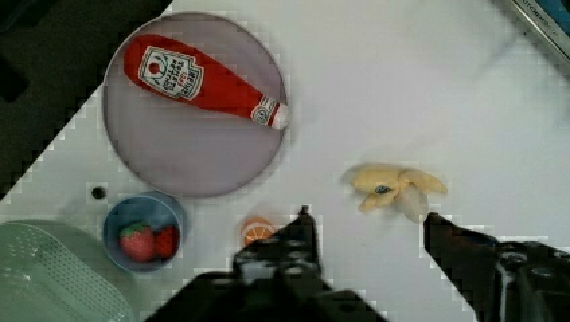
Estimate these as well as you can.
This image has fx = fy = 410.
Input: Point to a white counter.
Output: [417, 86]
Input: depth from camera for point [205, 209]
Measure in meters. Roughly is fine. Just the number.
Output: 0.58
